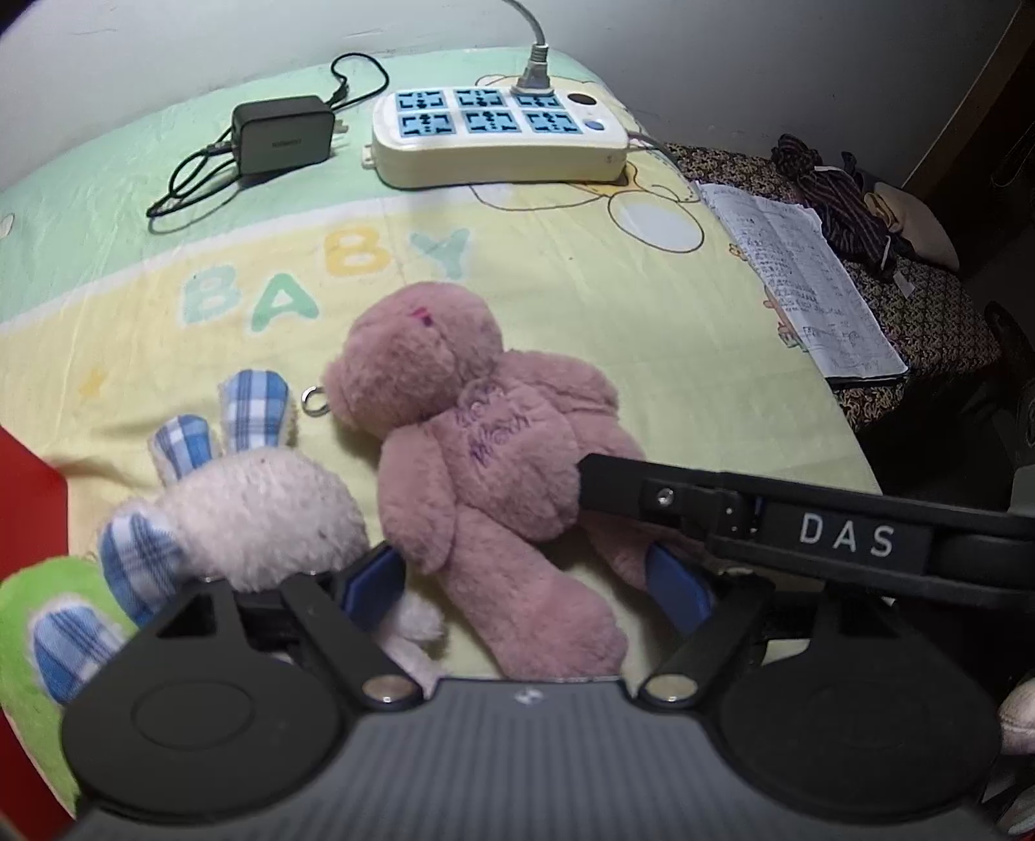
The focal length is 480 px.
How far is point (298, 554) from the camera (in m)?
0.107
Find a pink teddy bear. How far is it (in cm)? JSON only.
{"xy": [486, 433], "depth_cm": 15.4}
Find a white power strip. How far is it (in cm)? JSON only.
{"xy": [444, 135], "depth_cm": 24.6}
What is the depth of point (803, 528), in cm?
8.3
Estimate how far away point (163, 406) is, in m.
0.176
